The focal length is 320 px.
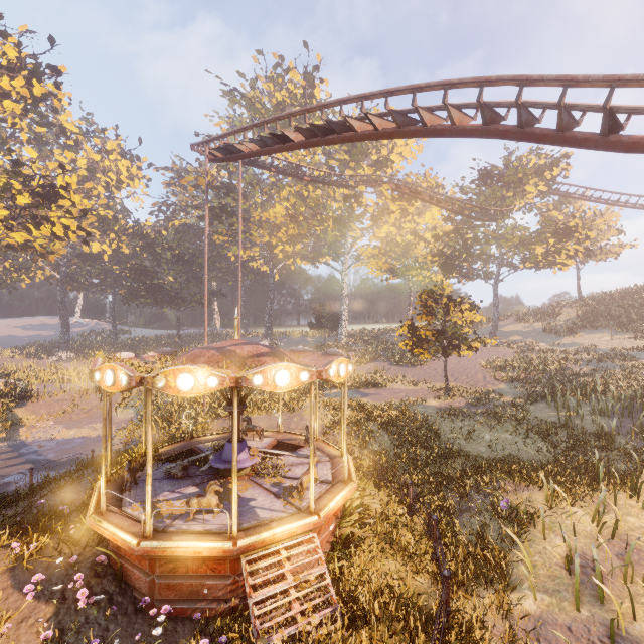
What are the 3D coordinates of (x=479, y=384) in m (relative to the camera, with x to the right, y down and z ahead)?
(11.47, 4.58, 23.45)

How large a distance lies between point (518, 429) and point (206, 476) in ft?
45.4

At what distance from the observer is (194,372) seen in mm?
6855

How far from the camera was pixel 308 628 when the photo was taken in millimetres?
6395

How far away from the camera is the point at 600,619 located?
253 inches

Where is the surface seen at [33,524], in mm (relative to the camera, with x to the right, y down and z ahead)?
(-8254, 5805, 9219)

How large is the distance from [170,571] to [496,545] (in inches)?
331

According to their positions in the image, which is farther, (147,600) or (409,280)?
(409,280)

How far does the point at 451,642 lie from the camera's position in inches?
247

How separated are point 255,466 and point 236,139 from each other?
587 inches

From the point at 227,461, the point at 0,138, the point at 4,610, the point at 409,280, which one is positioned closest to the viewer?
the point at 4,610

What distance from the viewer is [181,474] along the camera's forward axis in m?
9.88

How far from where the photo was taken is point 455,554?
8.51 metres

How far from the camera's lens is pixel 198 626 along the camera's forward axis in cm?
695

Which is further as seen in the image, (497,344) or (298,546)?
(497,344)

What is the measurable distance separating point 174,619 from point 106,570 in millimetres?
2238

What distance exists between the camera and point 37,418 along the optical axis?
2092 centimetres

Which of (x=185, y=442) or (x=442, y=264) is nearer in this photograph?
(x=185, y=442)

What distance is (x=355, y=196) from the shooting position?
3803 centimetres

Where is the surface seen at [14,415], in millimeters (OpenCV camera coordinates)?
(-19168, 5804, 20078)

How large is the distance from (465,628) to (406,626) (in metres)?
1.24

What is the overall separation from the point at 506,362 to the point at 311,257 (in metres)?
32.6

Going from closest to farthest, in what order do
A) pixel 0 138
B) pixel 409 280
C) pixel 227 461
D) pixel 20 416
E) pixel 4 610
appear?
pixel 4 610 < pixel 227 461 < pixel 20 416 < pixel 0 138 < pixel 409 280
